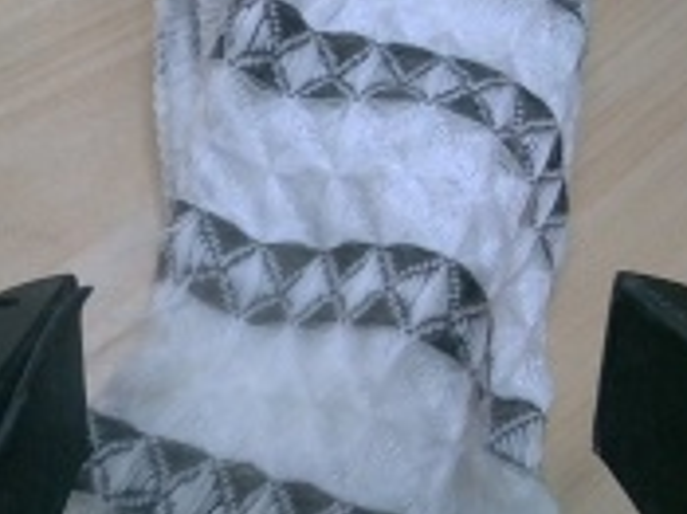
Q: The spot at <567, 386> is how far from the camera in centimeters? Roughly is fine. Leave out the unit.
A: 16
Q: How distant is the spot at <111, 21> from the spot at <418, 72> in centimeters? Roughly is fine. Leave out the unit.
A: 7
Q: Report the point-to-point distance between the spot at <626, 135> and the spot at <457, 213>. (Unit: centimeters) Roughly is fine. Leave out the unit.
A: 8
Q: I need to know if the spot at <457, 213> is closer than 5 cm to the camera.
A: Nope
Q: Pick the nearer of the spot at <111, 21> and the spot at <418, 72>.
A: spot at <418, 72>
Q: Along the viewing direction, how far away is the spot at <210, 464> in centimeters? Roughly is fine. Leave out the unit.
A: 11
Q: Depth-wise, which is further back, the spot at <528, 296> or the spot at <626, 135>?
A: spot at <626, 135>
